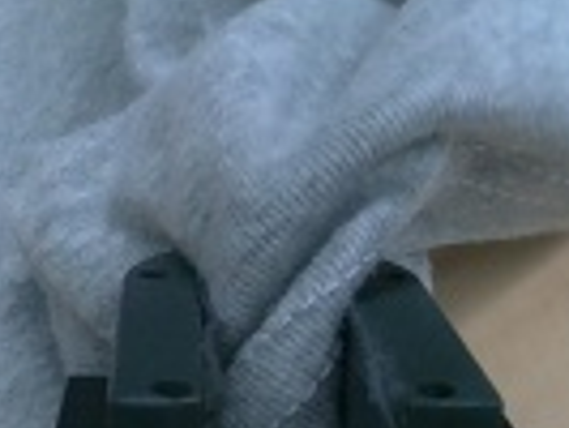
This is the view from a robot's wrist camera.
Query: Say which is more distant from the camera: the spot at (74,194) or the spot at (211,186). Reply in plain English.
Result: Between the spot at (74,194) and the spot at (211,186), the one lying at greater depth is the spot at (74,194).
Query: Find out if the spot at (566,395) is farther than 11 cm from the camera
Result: Yes.
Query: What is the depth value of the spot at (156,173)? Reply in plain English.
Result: From the viewpoint of this photo, the spot at (156,173) is 11.3 cm away.
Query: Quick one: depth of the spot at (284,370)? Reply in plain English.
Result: In camera coordinates, the spot at (284,370) has a depth of 9.2 cm.
